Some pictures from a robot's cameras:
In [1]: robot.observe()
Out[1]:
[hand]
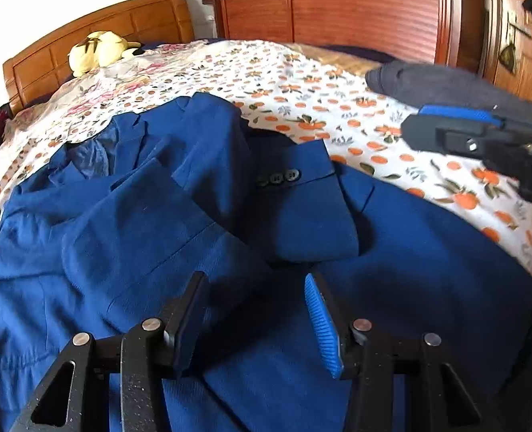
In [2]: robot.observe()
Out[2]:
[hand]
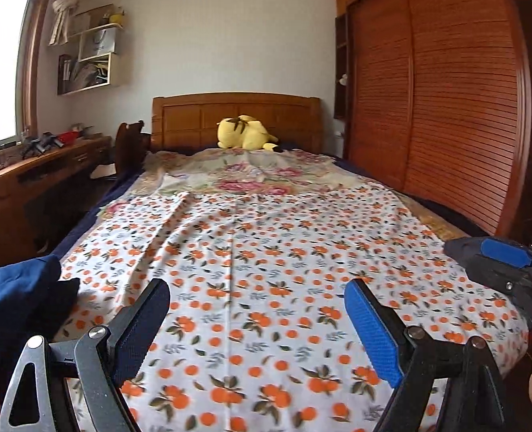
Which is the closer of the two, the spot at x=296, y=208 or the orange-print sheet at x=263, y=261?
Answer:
the orange-print sheet at x=263, y=261
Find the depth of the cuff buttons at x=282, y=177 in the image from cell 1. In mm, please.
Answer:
225 mm
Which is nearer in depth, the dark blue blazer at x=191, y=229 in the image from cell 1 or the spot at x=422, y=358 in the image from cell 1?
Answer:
the spot at x=422, y=358 in the image from cell 1
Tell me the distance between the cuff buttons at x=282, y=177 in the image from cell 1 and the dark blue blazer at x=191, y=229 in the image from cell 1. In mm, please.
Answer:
104 mm
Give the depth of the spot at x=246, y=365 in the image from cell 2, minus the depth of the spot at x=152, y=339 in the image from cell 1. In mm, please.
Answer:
255 mm
